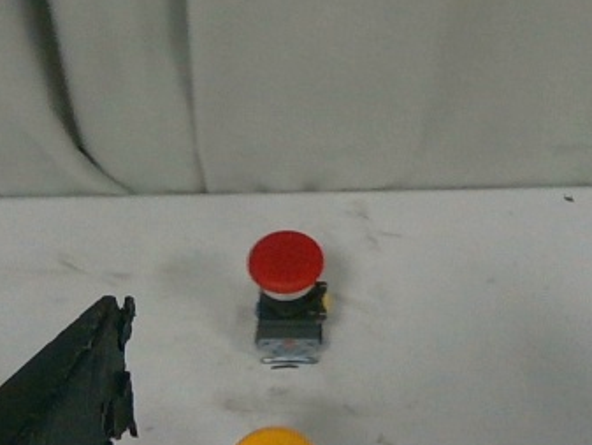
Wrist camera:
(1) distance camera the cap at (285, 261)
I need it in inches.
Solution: 14 in
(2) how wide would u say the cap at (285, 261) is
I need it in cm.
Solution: 4 cm
